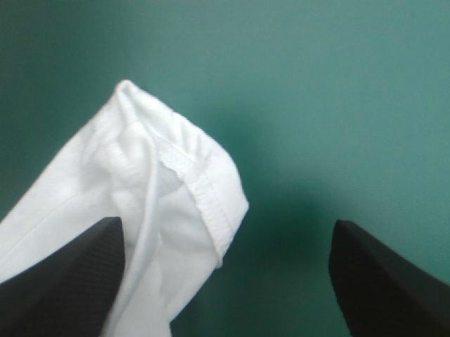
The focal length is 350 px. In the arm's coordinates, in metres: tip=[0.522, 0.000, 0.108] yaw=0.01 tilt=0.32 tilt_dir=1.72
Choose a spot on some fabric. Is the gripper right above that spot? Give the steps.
Fabric: pixel (139, 165)
Spot straight below the gripper: (229, 233)
Error right in the picture ≈ -0.036 m
Error up in the picture ≈ 0.026 m
Picture right, in the arm's axes = (cos(yaw), sin(yaw)) = (cos(0.01), sin(0.01)) = (1.000, 0.010)
Picture up, in the arm's axes = (-sin(yaw), cos(yaw)) = (-0.010, 1.000)
Move = error right × picture right + error up × picture up = -0.036 × (1.000, 0.010) + 0.026 × (-0.010, 1.000) = (-0.036, 0.026) m
Goal = tip + move = (0.522, 0.000) + (-0.036, 0.026) = (0.486, 0.026) m
Distance to move = √((-0.036)² + 0.026²) = 0.044 m
Lined up (within 0.02 m)? 0.044 ≥ 0.02, so no
